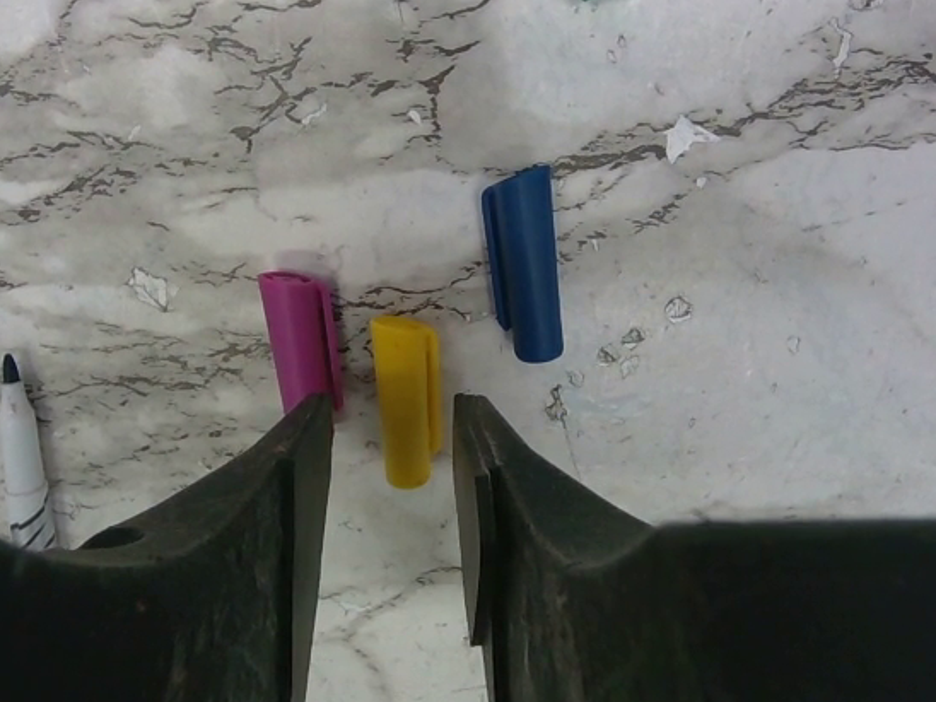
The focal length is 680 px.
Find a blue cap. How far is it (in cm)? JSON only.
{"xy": [516, 205], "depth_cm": 13.6}
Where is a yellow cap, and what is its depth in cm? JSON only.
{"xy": [407, 345], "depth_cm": 14.9}
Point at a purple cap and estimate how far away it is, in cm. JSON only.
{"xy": [296, 303], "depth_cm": 14.6}
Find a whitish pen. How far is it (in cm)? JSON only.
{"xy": [31, 518], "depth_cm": 16.9}
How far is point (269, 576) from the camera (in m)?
0.082
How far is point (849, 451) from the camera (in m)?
0.162
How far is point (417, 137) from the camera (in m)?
0.142
